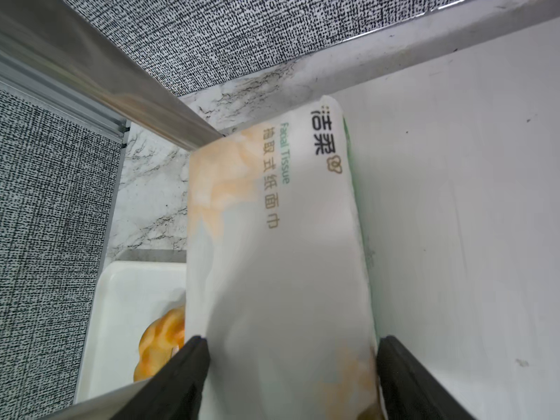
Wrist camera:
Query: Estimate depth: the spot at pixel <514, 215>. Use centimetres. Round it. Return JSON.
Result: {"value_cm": 11}
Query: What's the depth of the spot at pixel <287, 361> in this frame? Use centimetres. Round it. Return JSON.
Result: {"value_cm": 9}
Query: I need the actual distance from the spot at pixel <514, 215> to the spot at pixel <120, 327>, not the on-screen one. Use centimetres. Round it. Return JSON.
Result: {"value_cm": 39}
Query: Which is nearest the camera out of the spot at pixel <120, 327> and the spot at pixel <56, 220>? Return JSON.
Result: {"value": "spot at pixel <120, 327>"}
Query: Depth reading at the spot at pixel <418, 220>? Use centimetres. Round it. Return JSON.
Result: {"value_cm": 13}
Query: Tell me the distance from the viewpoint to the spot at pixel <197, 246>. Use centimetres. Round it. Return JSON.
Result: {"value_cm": 11}
